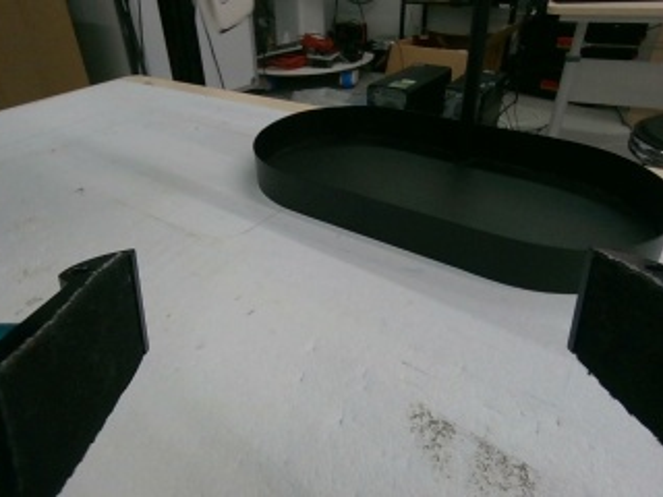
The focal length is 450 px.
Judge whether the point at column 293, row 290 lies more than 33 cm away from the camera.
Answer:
no
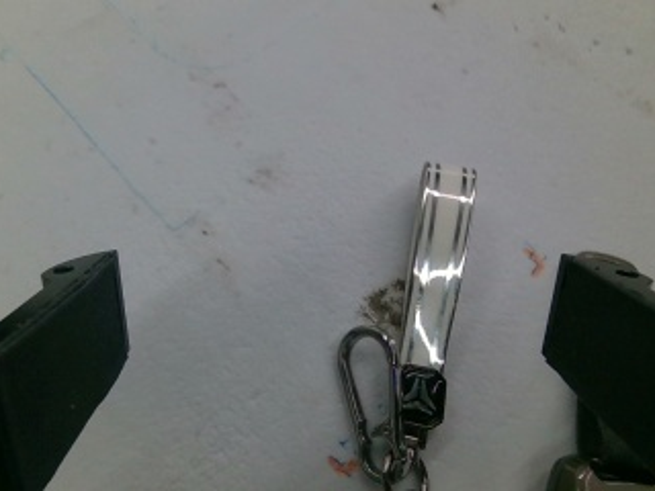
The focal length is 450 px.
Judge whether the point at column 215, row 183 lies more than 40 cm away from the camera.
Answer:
no
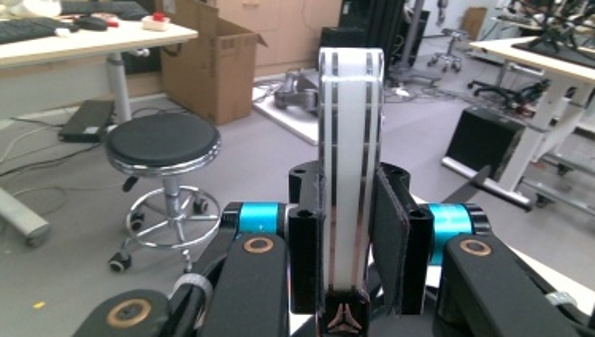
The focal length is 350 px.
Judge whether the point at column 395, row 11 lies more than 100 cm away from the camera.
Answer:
yes
